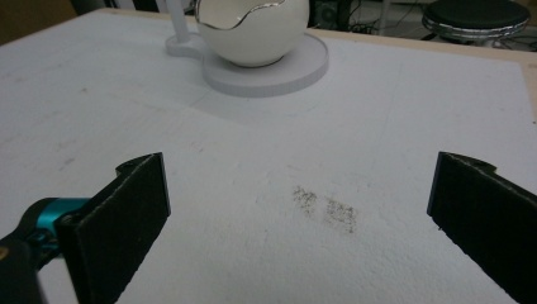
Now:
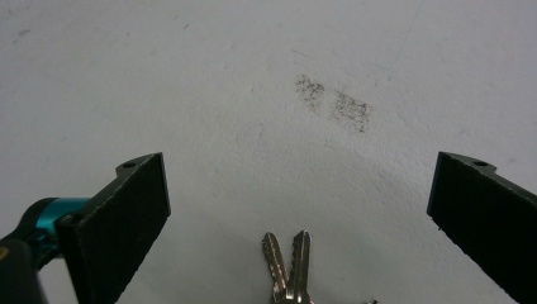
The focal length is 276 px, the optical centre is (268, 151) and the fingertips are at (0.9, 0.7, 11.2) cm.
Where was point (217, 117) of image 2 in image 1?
[228, 226]
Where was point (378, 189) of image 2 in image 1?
[371, 284]
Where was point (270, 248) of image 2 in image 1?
out of view
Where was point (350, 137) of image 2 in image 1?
[342, 238]
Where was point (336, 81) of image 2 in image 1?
[325, 190]
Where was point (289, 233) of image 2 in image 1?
out of view
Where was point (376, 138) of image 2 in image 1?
[364, 237]
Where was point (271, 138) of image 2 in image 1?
[275, 242]
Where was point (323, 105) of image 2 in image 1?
[317, 211]
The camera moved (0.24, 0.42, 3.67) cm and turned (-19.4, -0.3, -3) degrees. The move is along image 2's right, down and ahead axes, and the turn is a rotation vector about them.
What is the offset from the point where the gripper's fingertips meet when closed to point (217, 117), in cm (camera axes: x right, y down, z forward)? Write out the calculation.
In image 1: (228, 226)
Lens distortion: small
Without the rotation = (228, 226) rotated by (19.4, 0.3, 3) degrees = (229, 129)
Parallax in x = 229 - 217 = 12 px
Pixels from centre = 229 - 268 = -39 px
Depth = (focal length × move right - pixels from centre × move ahead) / parallax = (276 × 0.24 - (-39) × 3.67) / 12 = (66.24 - (-143.13)) / 12 = 209.37 / 12 = 17.4 cm
Right of the camera = (x - centre x) × depth / focal length = (217 - 268) × 17.4 / 276 = -3.2 cm
Down from the camera = (y - centre y) × depth / focal length = (117 - 151) × 17.4 / 276 = -2.1 cm
Offset = (right, down, depth) - fingertips = (-3.2, -2.1, 17.4) - (0.9, 0.7, 11.2) = (-4.1, -2.8, 6.2) cm
Between the fingers? no
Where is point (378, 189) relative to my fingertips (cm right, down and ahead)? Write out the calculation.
In image 1: (371, 284)
Lens distortion: small
Without the rotation = (371, 284) rotated by (19.4, 0.3, 3) degrees = (359, 186)
Parallax in x = 359 - 378 = -19 px
Pixels from centre = 359 - 268 = 91 px
Depth = (focal length × move right - pixels from centre × move ahead) / parallax = (276 × 0.24 - 91 × 3.67) / (-19) = (66.24 - 333.97) / (-19) = -267.73 / (-19) = 14.1 cm
Right of the camera = (x - centre x) × depth / focal length = (378 - 268) × 14.1 / 276 = 5.6 cm
Down from the camera = (y - centre y) × depth / focal length = (189 - 151) × 14.1 / 276 = 1.9 cm
Offset = (right, down, depth) - fingertips = (5.6, 1.9, 14.1) - (0.9, 0.7, 11.2) = (4.7, 1.2, 2.9) cm
Between the fingers? no
